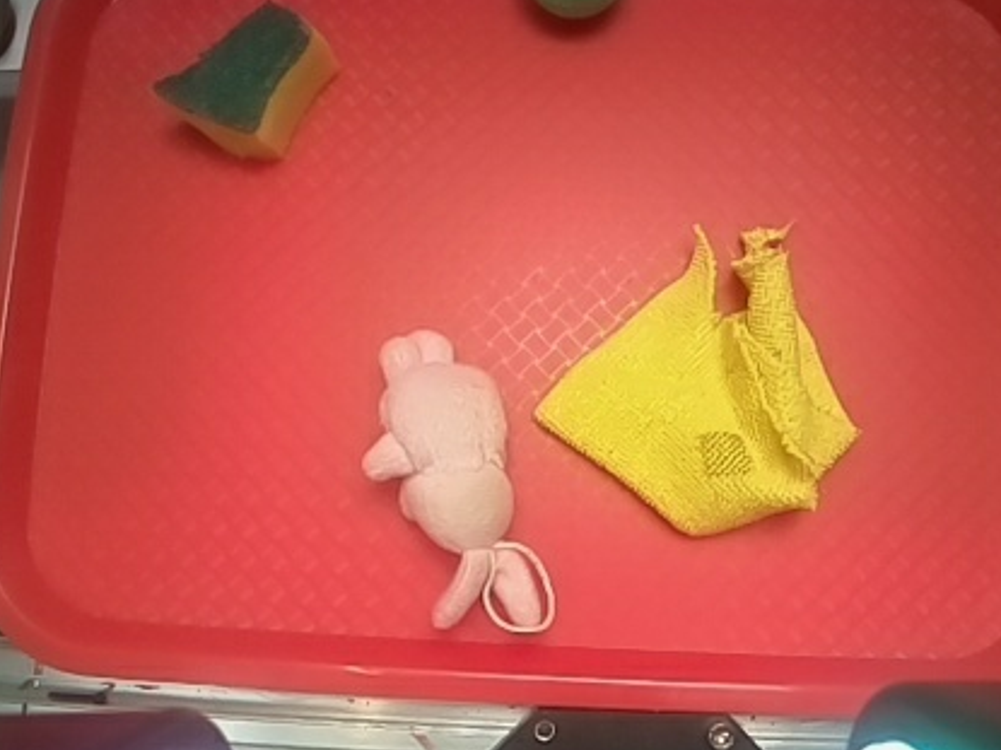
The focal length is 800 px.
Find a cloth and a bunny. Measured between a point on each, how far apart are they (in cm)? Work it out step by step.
Cloth: at (703, 401), depth ≈ 29.8 cm
Bunny: at (445, 456), depth ≈ 28.3 cm
Difference across the image ≈ 9.7 cm
Depth difference = 29.8 - 28.3 = 1.5 cm
Straight-line distance = √(difference across the image² + depth difference²) = √(9.7² + 1.5²) = 9.8 cm
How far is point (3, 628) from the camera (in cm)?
27.7
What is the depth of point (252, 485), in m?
0.30
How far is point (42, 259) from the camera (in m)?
0.30
